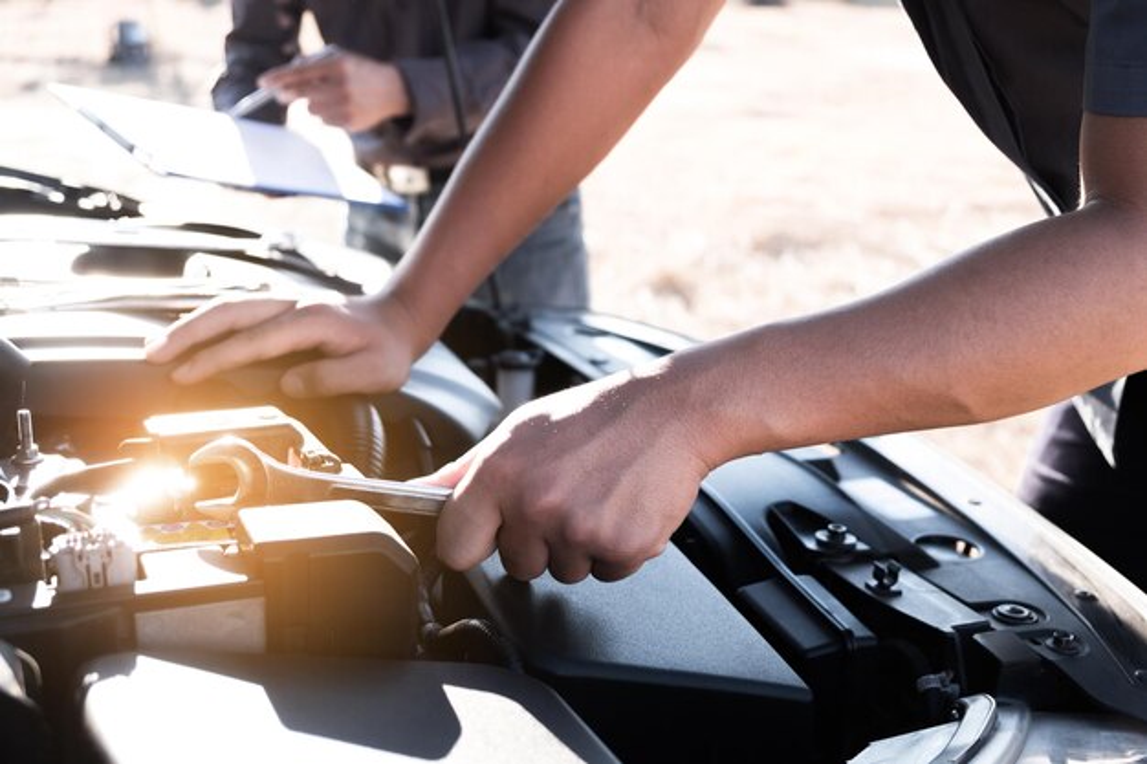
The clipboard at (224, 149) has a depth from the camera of 1.44 meters.
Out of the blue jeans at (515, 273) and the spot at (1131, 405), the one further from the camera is the blue jeans at (515, 273).
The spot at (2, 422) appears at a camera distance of 1.11 meters.
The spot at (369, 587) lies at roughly 0.99 meters from the camera.
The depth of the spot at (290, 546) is 0.97 meters.
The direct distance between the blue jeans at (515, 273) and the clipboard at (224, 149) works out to 0.50 meters.
